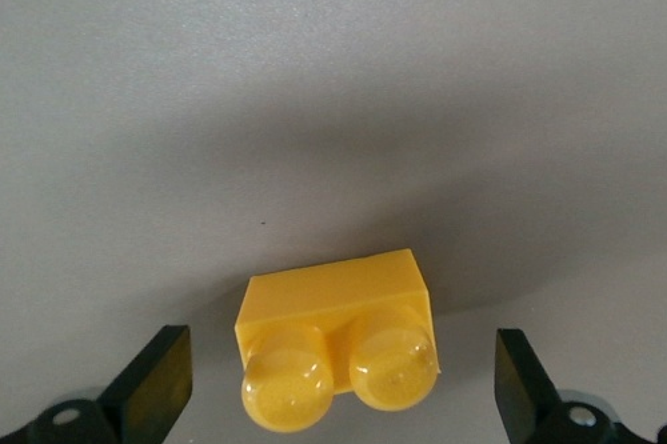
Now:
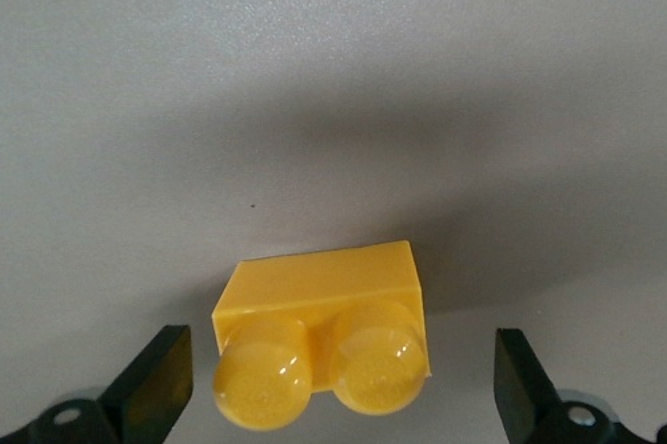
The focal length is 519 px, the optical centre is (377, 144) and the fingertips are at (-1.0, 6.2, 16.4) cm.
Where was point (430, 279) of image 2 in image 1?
[434, 282]
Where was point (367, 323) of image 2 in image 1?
[381, 326]
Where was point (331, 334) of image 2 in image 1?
[348, 339]
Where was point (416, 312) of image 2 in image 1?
[425, 314]
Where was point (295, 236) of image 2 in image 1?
[304, 248]
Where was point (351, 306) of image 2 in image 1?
[364, 311]
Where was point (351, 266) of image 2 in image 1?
[360, 274]
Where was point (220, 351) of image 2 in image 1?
[244, 359]
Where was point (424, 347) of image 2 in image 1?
[433, 346]
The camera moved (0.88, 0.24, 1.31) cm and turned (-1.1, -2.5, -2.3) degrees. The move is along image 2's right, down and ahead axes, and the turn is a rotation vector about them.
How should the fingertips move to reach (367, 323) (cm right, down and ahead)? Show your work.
In image 1: (381, 326)
Lens distortion: small
Without the rotation = (381, 326) rotated by (1.1, 2.5, 2.3) degrees = (396, 316)
Parallax in x = 396 − 367 = 29 px
Pixels from centre = 396 − 377 = 19 px
Depth = (focal length × move right − pixels from centre × move ahead) ÷ parallax = (519 × 0.88 − 19 × 1.31) ÷ 29 = (456.72 − 24.89) ÷ 29 = 431.83 ÷ 29 = 14.9 cm
Right of the camera = (x − centre x) × depth ÷ focal length = (367 − 377) × 14.9 ÷ 519 = -0.3 cm
Down from the camera = (y − centre y) × depth ÷ focal length = (323 − 144) × 14.9 ÷ 519 = 5.1 cm
Offset = (right, down, depth) − fingertips = (-0.3, 5.1, 14.9) − (-1.0, 6.2, 16.4) = (0.7, -1.1, -1.5) cm
Between the fingers? maybe
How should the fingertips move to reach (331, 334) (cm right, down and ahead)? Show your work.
In image 1: (348, 339)
Lens distortion: small
Without the rotation = (348, 339) rotated by (1.1, 2.5, 2.3) degrees = (363, 327)
Parallax in x = 363 − 331 = 32 px
Pixels from centre = 363 − 377 = -14 px
Depth = (focal length × move right − pixels from centre × move ahead) ÷ parallax = (519 × 0.88 − (-14) × 1.31) ÷ 32 = (456.72 − (-18.34)) ÷ 32 = 475.06 ÷ 32 = 14.8 cm
Right of the camera = (x − centre x) × depth ÷ focal length = (331 − 377) × 14.8 ÷ 519 = -1.3 cm
Down from the camera = (y − centre y) × depth ÷ focal length = (334 − 144) × 14.8 ÷ 519 = 5.4 cm
Offset = (right, down, depth) − fingertips = (-1.3, 5.4, 14.8) − (-1.0, 6.2, 16.4) = (-0.3, -0.8, -1.6) cm
Between the fingers? yes
